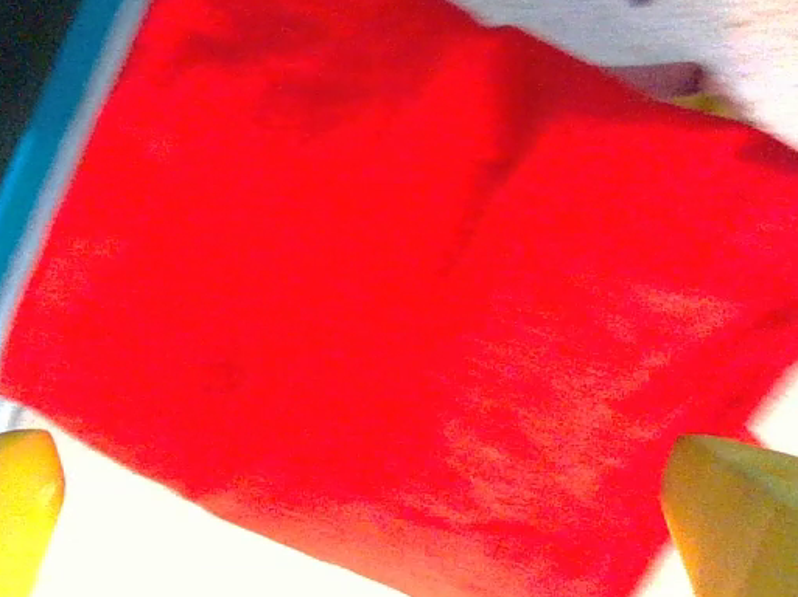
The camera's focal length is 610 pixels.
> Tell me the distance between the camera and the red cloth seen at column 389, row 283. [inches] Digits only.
7.9
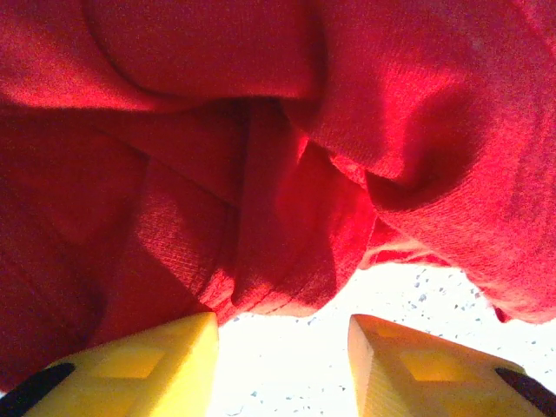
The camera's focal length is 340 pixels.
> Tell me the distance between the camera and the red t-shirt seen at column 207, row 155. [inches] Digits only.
3.1
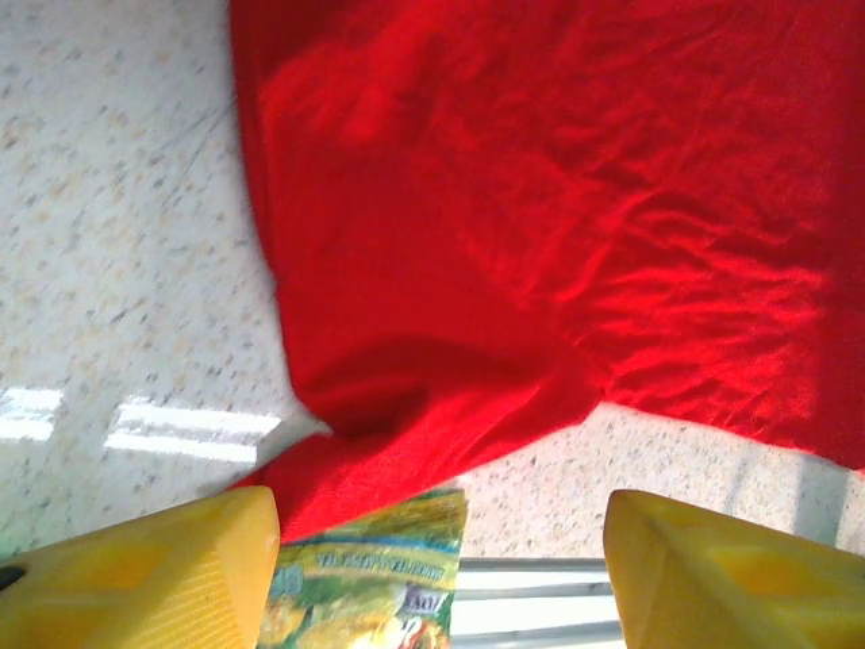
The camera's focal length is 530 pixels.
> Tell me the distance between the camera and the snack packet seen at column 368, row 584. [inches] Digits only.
9.8
